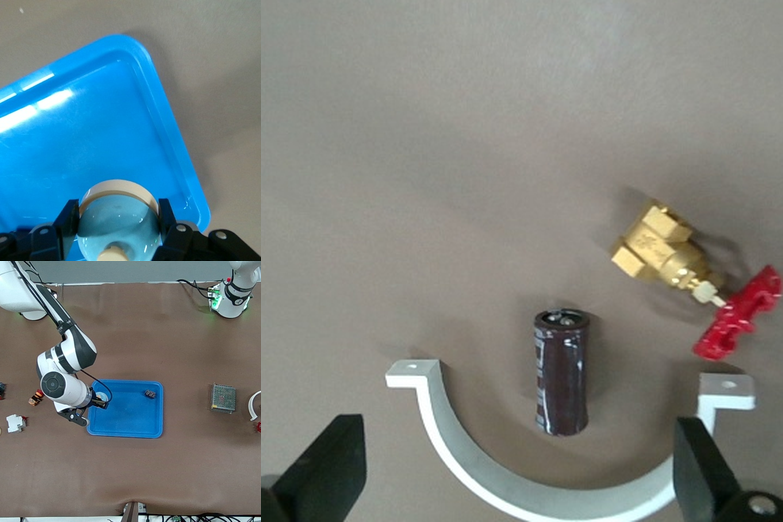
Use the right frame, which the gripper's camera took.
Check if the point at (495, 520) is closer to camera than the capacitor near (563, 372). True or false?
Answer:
false
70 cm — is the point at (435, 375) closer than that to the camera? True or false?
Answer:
true
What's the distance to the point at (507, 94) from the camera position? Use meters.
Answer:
Close to 0.264 m.
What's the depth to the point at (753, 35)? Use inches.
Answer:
The depth is 8.9 in.
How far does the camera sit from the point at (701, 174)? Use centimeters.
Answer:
Approximately 24.8 cm.
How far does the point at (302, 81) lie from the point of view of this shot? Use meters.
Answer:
That's 0.293 m.
